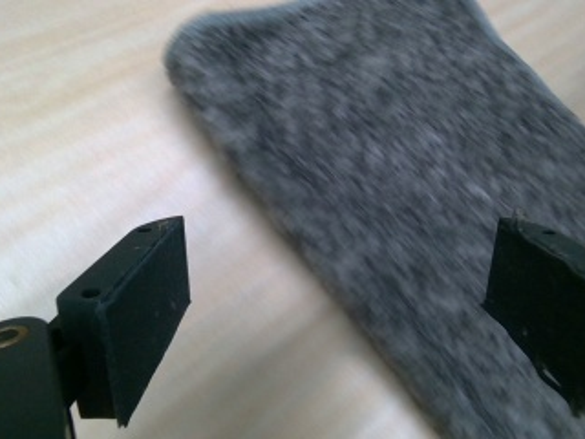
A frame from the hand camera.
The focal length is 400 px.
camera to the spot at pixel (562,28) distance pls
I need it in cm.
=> 21.7
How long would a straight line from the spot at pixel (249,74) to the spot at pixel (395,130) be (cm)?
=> 6.1
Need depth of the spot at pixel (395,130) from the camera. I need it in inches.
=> 6.2
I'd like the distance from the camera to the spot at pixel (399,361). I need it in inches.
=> 5.0
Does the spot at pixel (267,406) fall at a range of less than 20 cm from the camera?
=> yes
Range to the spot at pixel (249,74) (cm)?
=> 15.2
